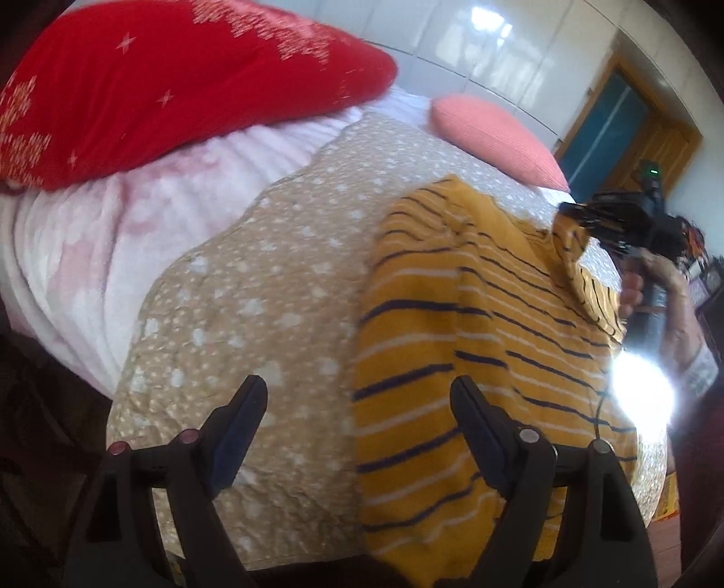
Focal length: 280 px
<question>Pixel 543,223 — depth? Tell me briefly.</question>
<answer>Relative to the camera, pixel 543,223 sits at a depth of 47.6 cm.</answer>
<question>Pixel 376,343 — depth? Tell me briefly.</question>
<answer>Relative to the camera, pixel 376,343 sits at a depth of 15.5 cm.</answer>
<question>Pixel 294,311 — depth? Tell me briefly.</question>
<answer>Relative to the camera, pixel 294,311 sits at a depth of 18.3 cm.</answer>
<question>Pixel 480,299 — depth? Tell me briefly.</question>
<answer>Relative to the camera, pixel 480,299 sits at a depth of 21.0 cm.</answer>
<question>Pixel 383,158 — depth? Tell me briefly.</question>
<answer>Relative to the camera, pixel 383,158 sits at a depth of 39.8 cm.</answer>
